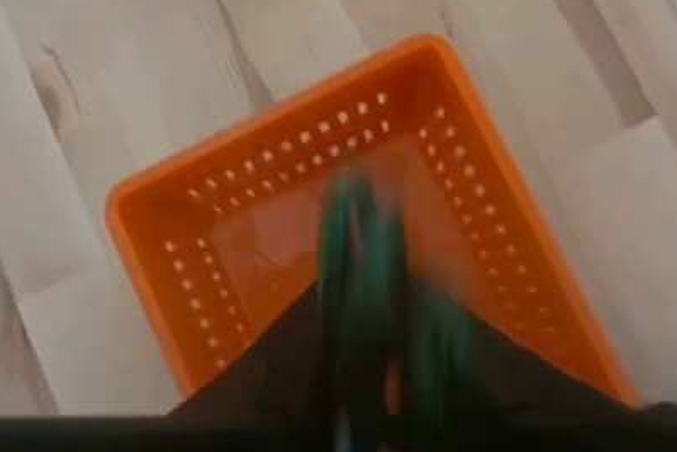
[request] Give the lateral move that would center the gripper on the orange basket at (272, 238). Give it in cm.
[reply] Should be 2.9 centimetres to the left.
[request] Approach-axis distance from fingertips to the orange basket at (272, 238), please. Give it in cm.
[reply] I'd say 11.0 centimetres.
